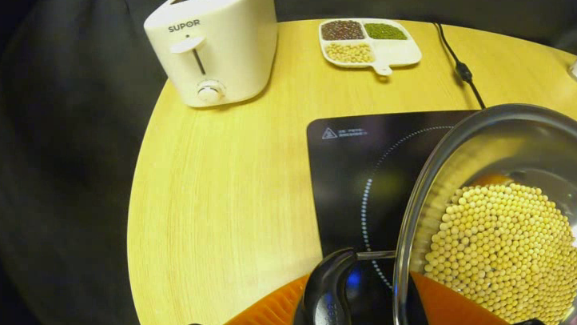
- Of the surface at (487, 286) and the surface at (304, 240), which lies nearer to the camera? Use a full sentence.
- Of the surface at (487, 286) and the surface at (304, 240), the shallower in depth is the surface at (487, 286).
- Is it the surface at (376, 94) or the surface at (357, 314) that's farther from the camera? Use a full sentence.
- Of the surface at (376, 94) and the surface at (357, 314), the camera is farther from the surface at (376, 94).
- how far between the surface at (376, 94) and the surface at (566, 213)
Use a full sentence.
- The surface at (376, 94) and the surface at (566, 213) are 27.2 cm apart.
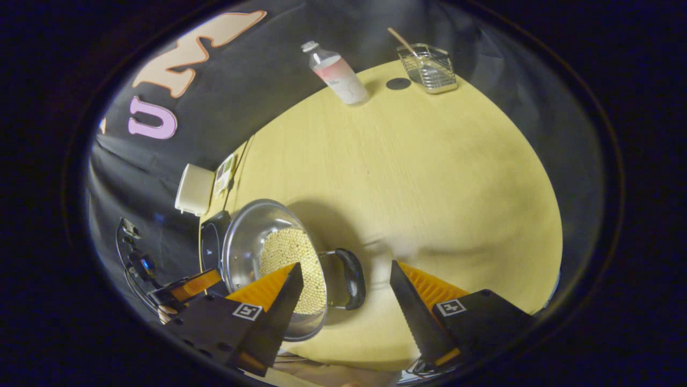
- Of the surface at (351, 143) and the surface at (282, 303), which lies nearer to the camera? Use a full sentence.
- Of the surface at (351, 143) and the surface at (282, 303), the shallower in depth is the surface at (282, 303).
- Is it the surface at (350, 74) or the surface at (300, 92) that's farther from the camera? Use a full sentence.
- Of the surface at (350, 74) and the surface at (300, 92), the camera is farther from the surface at (300, 92).
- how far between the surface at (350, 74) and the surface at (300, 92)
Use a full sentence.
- The surface at (350, 74) and the surface at (300, 92) are 23.6 cm apart.
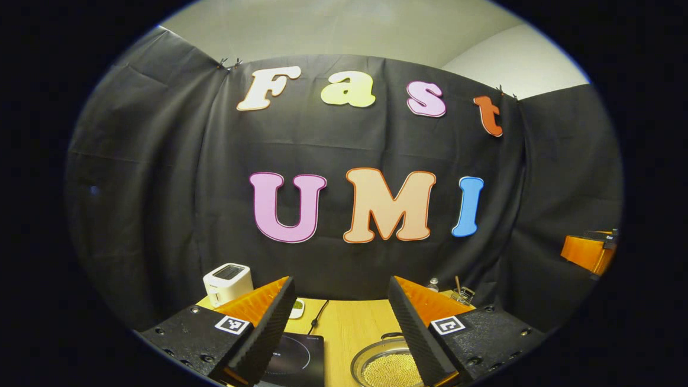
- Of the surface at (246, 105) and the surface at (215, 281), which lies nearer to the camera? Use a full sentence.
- Of the surface at (246, 105) and the surface at (215, 281), the shallower in depth is the surface at (215, 281).
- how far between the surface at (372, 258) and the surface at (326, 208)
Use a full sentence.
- The surface at (372, 258) and the surface at (326, 208) are 28.4 cm apart.
